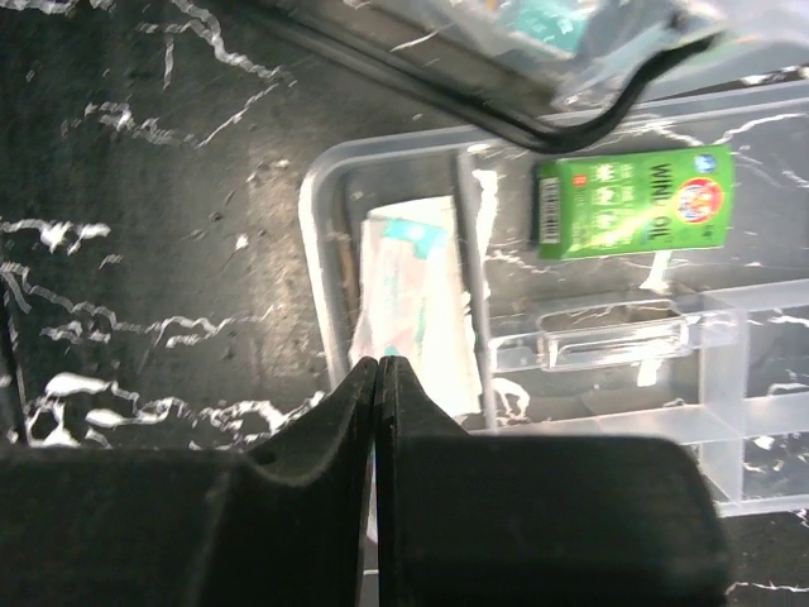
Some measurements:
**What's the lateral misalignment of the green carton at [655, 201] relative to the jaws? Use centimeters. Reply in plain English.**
Lining my fingers up with the green carton at [655, 201] takes a sideways move of 9.2 cm right.

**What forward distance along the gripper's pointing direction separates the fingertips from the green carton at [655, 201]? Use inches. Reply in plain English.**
The forward offset of the green carton at [655, 201] from the gripper's fingertips along the tool axis is 1.9 in.

